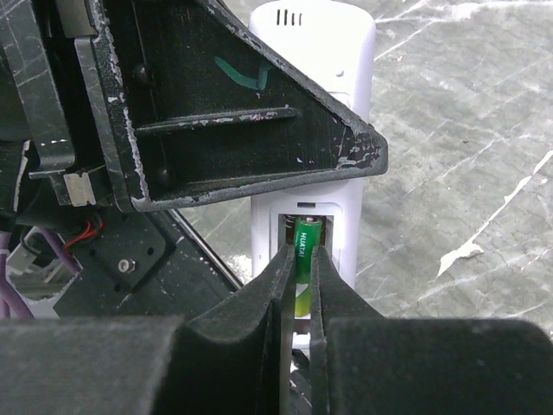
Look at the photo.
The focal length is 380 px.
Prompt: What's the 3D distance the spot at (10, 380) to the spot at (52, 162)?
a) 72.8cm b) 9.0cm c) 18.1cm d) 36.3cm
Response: b)

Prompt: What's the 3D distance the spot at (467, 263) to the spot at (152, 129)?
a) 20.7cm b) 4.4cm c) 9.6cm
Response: a)

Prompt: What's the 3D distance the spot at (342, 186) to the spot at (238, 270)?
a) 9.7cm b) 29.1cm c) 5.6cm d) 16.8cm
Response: d)

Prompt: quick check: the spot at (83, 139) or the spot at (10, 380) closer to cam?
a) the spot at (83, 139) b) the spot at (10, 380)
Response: b)

